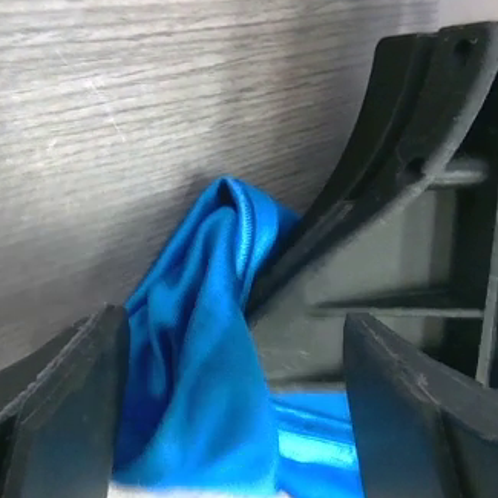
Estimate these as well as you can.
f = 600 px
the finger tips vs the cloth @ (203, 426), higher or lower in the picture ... higher
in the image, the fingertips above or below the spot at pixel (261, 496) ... above
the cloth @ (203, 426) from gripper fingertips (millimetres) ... 26
